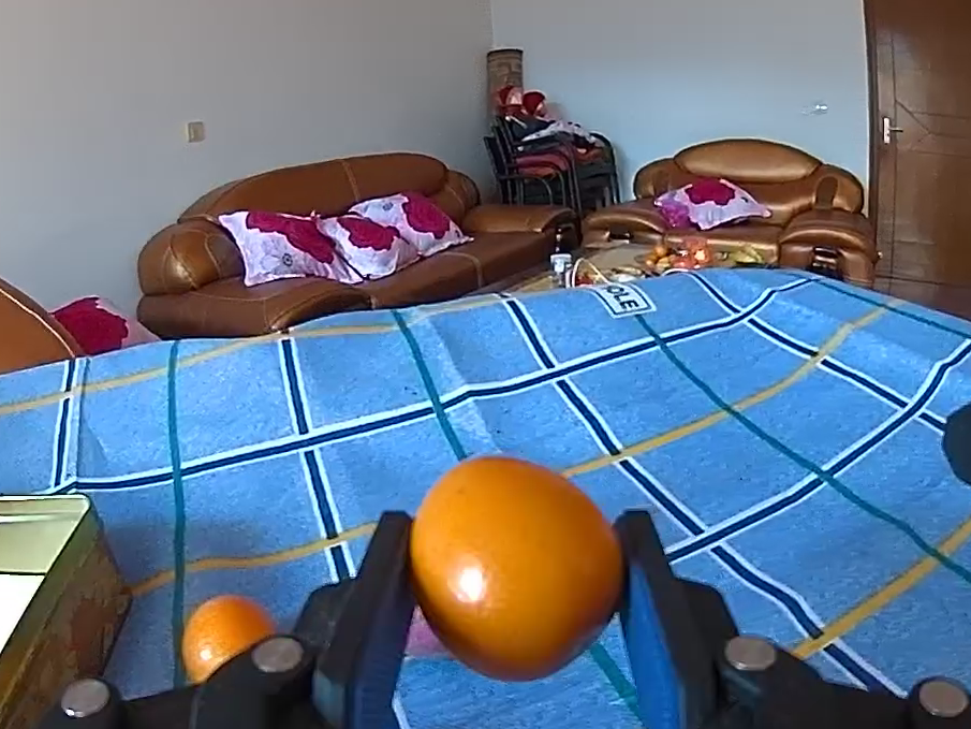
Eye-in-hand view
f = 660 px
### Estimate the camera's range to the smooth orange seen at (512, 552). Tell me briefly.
About 0.095 meters from the camera.

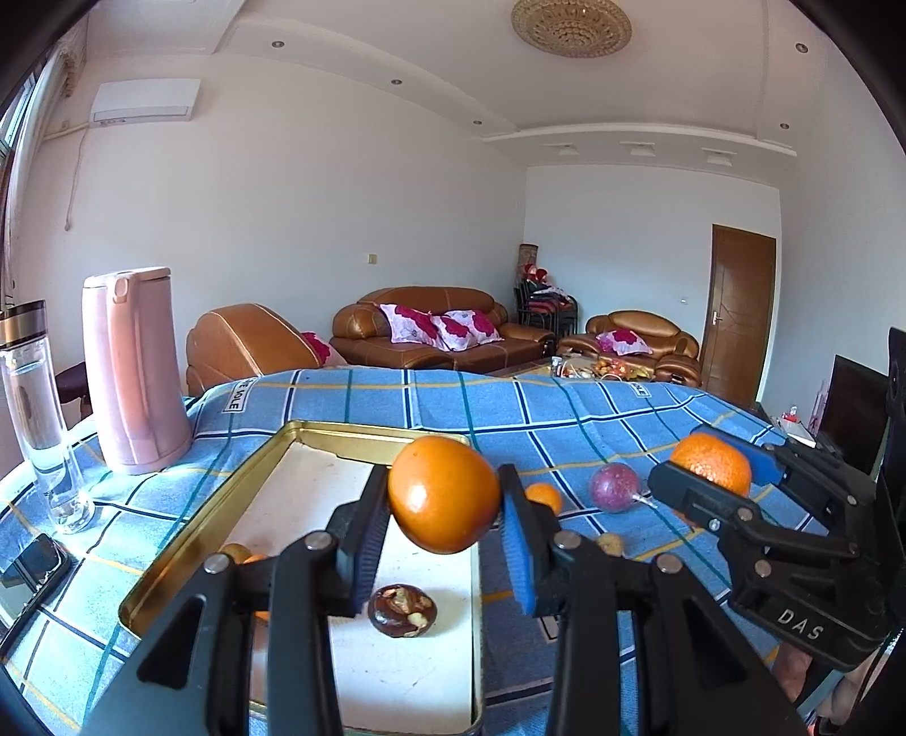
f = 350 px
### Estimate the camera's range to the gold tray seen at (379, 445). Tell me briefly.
About 0.352 meters from the camera.

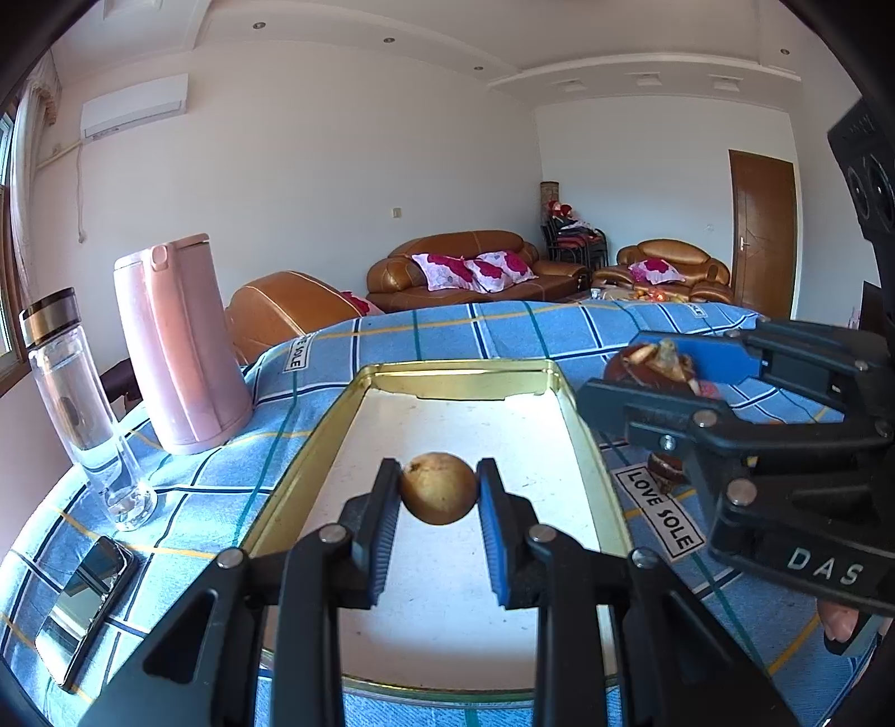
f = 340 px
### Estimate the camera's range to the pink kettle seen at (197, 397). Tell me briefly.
About 0.269 meters from the camera.

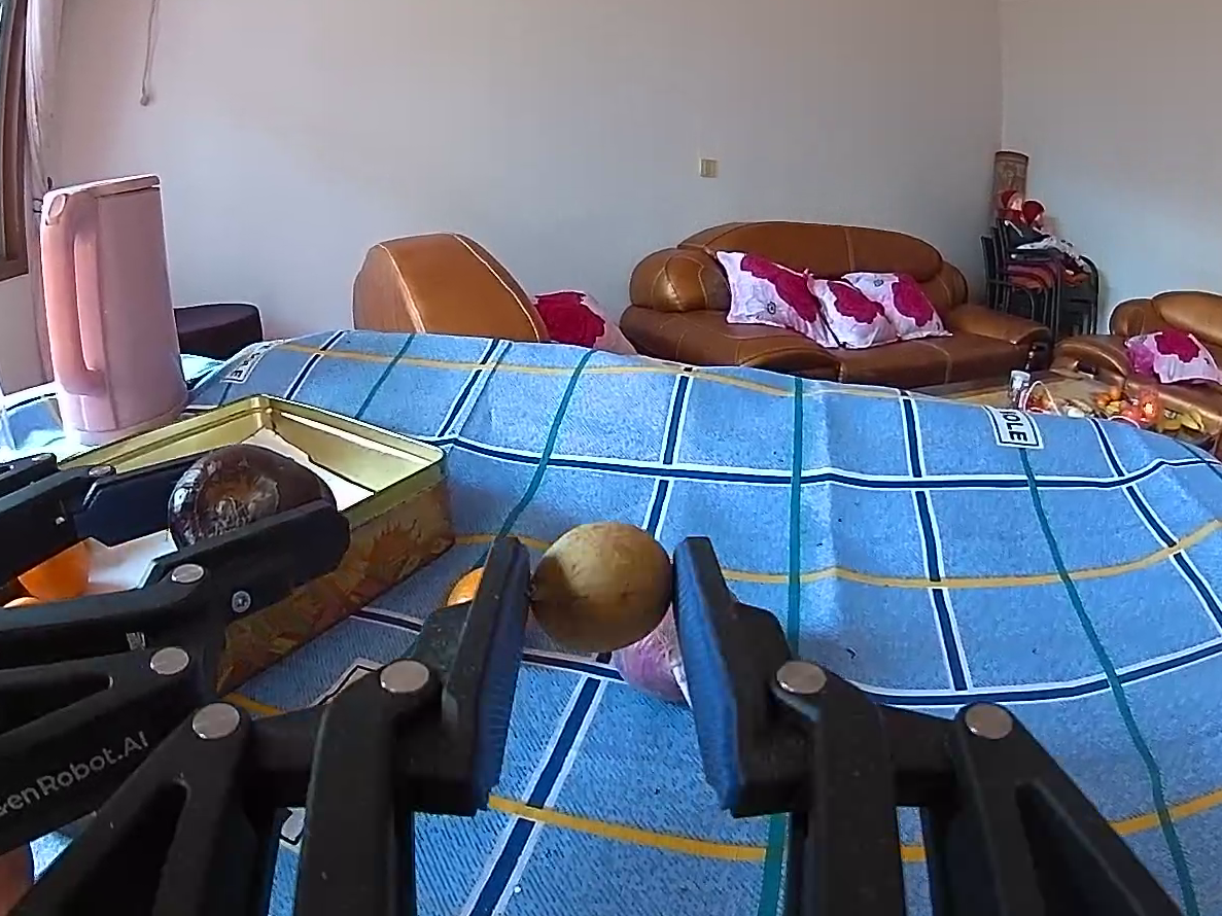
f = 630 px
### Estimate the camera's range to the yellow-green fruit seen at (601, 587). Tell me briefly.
About 0.112 meters from the camera.

